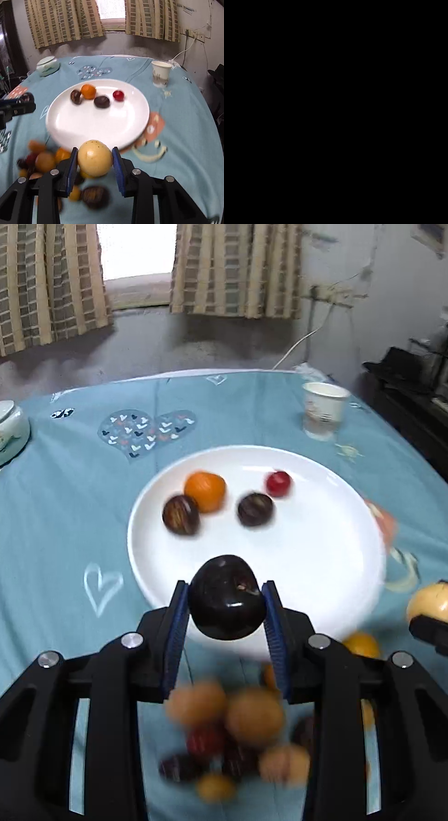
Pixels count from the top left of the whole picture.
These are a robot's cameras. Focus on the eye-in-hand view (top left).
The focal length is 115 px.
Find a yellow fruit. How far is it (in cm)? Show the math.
Location: (95, 160)
Endpoints: (78, 161), (112, 155)
Span in pixels = sqrt((112 - 78)**2 + (161 - 155)**2) = 35 px
True span ~ 3.3 cm
Distance from the camera = focal length * true span / span in pixels = 115 * 3.3 / 35 = 10.8 cm
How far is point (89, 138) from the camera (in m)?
0.249
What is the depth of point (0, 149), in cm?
26.1
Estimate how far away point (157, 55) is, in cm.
84.0
